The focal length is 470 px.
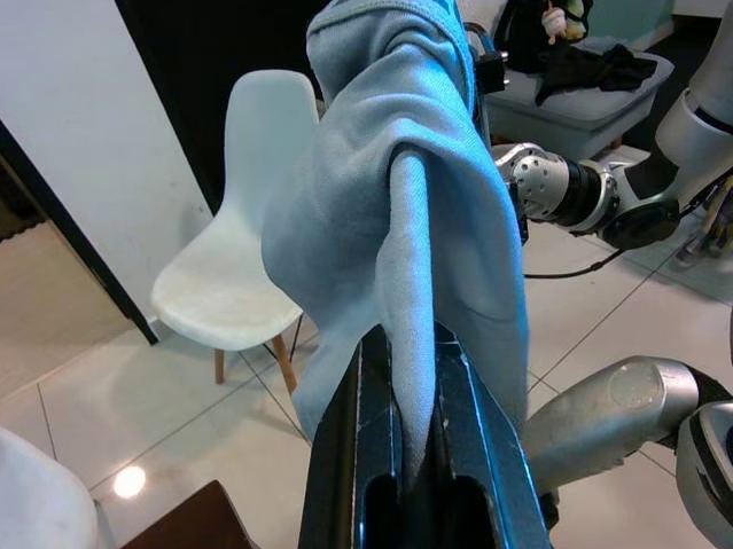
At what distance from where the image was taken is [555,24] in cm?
119.0

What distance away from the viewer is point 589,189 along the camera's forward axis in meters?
0.399

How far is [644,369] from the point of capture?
1.351 ft

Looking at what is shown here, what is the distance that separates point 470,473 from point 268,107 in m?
1.002

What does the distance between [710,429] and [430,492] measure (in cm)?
39.0

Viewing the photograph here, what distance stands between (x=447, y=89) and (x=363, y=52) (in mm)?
41

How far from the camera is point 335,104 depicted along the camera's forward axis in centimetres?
13.2

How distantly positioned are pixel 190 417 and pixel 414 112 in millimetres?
1129

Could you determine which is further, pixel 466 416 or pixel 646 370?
pixel 646 370

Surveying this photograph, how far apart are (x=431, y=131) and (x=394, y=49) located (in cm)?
4.5

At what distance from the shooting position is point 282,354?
1.003m

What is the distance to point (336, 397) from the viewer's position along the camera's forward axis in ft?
0.249

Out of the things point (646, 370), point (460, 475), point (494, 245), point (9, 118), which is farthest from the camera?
point (9, 118)

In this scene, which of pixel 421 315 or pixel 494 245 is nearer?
pixel 421 315

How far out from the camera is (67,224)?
3.425 ft

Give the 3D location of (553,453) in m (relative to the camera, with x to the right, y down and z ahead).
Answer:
(0.194, 0.186, 0.476)

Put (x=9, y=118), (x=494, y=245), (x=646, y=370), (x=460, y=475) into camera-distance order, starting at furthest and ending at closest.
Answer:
1. (x=9, y=118)
2. (x=646, y=370)
3. (x=494, y=245)
4. (x=460, y=475)

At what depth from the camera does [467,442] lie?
65 millimetres

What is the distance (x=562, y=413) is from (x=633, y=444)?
2.78 inches

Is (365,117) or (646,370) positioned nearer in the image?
(365,117)

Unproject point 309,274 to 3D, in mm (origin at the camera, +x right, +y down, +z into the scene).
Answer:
(-18, 0, 149)

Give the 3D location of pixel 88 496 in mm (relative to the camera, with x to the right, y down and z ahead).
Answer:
(-468, 376, 777)

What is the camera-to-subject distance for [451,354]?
0.079 meters
